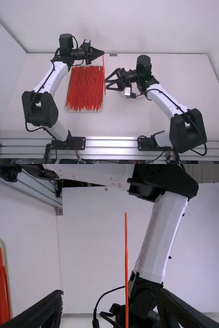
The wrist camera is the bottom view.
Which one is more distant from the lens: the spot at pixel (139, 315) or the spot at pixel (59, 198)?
the spot at pixel (59, 198)

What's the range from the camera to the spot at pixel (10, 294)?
around 41.7 centimeters

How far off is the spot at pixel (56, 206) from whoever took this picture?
around 71.0 centimeters

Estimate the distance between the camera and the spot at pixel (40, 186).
around 53.9 centimeters

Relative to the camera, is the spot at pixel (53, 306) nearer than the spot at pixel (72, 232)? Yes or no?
yes

